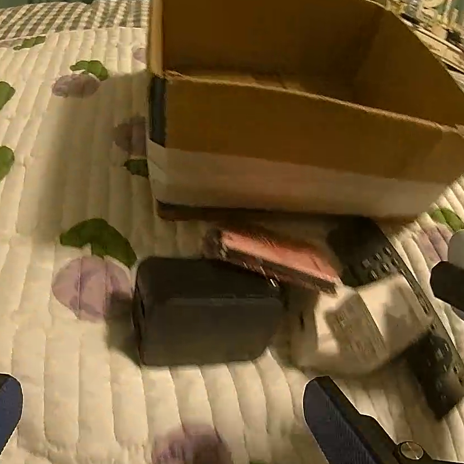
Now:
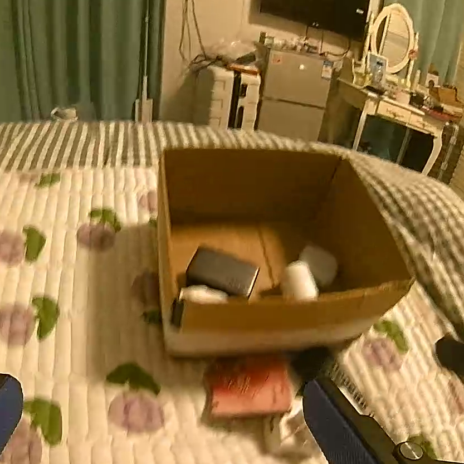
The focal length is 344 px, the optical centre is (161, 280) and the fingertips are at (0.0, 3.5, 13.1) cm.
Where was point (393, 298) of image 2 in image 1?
out of view
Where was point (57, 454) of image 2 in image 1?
out of view
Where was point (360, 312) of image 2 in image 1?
[421, 171]
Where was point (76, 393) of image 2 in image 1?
[15, 258]
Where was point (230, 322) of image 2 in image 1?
[239, 129]
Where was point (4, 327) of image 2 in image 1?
out of view
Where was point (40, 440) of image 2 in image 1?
out of view
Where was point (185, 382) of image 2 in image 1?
[175, 250]
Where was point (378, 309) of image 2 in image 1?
[443, 176]
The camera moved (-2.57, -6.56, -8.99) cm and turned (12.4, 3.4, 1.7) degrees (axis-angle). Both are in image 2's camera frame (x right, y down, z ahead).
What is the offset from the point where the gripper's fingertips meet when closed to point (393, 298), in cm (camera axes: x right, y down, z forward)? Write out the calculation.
Same point in image 1: out of view, so can't triangulate
Depth ≈ 25.4 cm
Right of the camera ≈ 20.6 cm
Down from the camera ≈ 1.6 cm
Offset = (right, down, depth) − fingertips = (20.6, 1.6, 25.4) − (0.0, 3.5, 13.1) = (20.6, -1.9, 12.3) cm
Between the fingers? no
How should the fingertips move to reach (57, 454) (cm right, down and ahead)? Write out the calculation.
Same point in image 1: out of view, so can't triangulate
Depth ≈ 22.3 cm
Right of the camera ≈ -7.7 cm
Down from the camera ≈ 12.9 cm
Offset = (right, down, depth) − fingertips = (-7.7, 12.9, 22.3) − (0.0, 3.5, 13.1) = (-7.7, 9.4, 9.2) cm
Between the fingers? no
